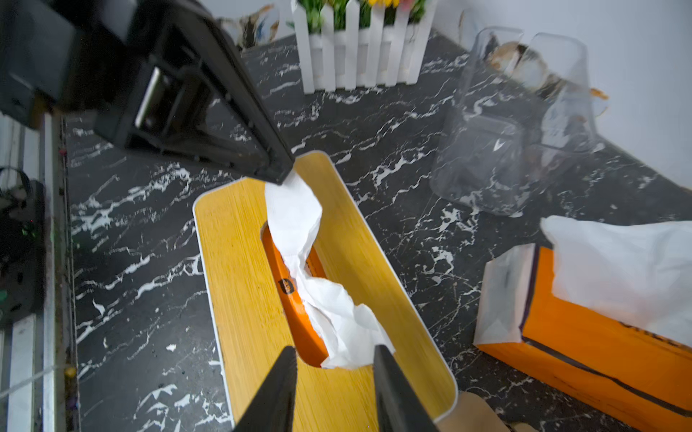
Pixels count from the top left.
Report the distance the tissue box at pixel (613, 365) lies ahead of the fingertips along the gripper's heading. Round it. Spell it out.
Four centimetres
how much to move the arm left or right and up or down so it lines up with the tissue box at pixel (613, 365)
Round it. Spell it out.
Right: eighteen centimetres and down: six centimetres
